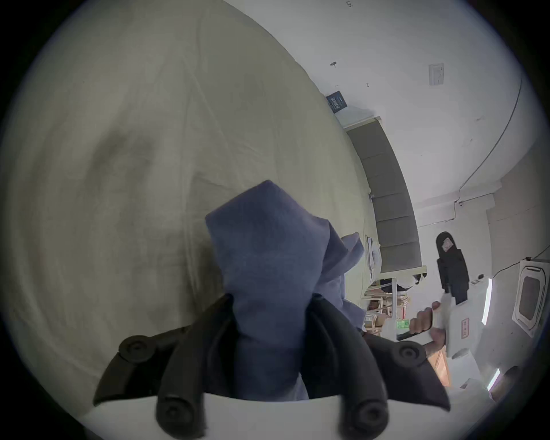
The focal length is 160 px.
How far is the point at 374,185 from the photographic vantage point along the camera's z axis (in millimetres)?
955

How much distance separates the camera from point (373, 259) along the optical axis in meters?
0.753

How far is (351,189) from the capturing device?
1.769ft

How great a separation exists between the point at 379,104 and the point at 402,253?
1.125 meters

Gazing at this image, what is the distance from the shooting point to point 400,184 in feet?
2.790

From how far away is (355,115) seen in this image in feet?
3.437

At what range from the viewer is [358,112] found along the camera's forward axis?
3.312ft

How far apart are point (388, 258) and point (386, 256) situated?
18mm

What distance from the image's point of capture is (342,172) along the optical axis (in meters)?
0.470

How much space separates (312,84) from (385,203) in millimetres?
839

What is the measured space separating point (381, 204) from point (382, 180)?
0.568 feet

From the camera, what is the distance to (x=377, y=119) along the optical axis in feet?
3.222

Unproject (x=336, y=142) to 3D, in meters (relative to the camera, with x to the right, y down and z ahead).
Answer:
(0.234, -0.300, 0.547)

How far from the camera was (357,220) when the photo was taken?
52.6 centimetres

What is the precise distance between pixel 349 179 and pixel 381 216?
545 millimetres

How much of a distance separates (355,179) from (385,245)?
512 millimetres

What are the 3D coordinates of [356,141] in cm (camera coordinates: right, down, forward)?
(63.0, -61.2, 106.4)

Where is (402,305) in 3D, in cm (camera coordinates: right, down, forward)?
(104.4, 69.4, 94.5)
